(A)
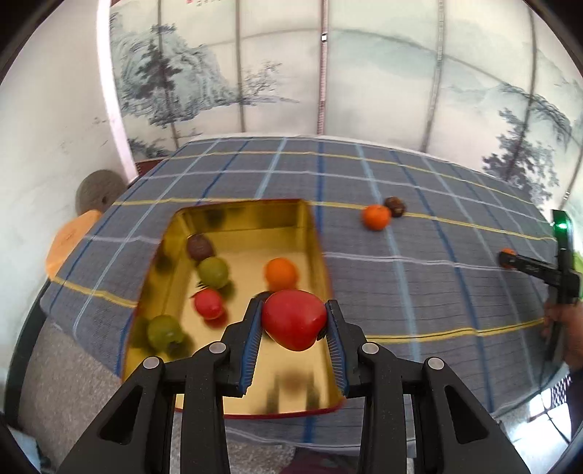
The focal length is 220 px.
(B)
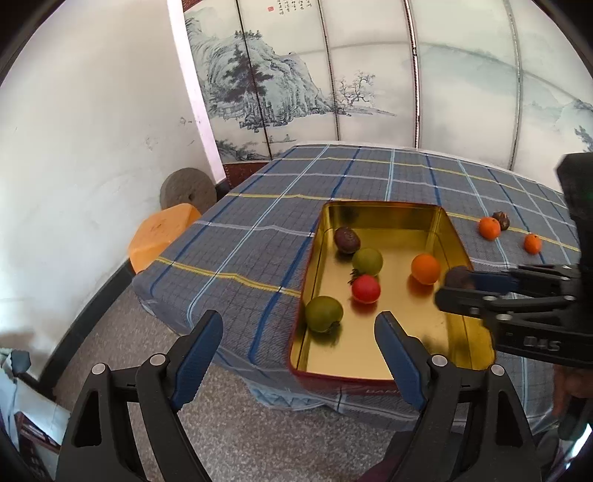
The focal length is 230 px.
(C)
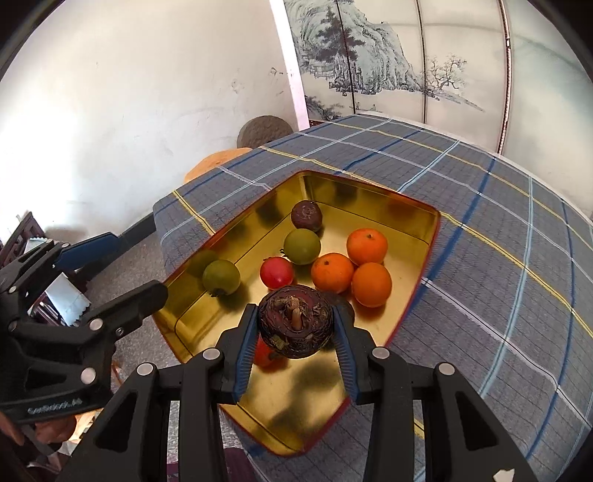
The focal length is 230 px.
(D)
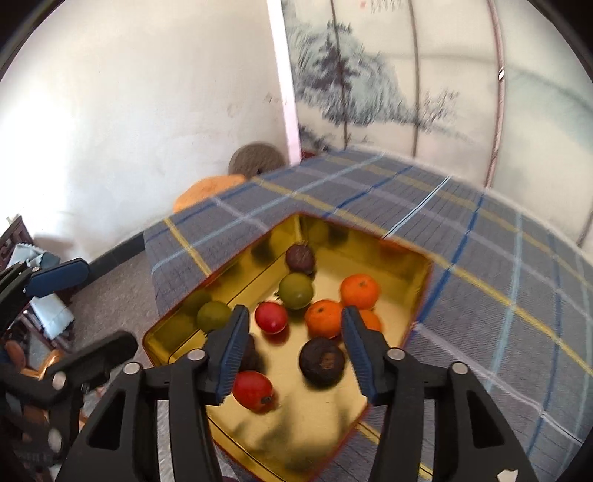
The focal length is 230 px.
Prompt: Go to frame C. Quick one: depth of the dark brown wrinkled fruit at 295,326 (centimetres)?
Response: about 10.0 centimetres

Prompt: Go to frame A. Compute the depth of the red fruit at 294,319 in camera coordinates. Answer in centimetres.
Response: about 9.9 centimetres

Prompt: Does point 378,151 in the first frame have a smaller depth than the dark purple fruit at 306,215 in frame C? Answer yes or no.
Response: no

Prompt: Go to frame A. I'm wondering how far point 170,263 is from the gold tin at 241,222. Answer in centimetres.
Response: about 10.8 centimetres

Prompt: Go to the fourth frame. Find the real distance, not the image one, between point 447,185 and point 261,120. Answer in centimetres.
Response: about 151.6 centimetres

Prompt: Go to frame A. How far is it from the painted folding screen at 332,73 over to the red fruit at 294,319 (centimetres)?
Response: about 97.2 centimetres

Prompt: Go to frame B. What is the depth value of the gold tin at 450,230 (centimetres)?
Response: about 24.2 centimetres

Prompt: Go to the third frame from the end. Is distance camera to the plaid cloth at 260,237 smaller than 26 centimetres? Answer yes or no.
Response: no

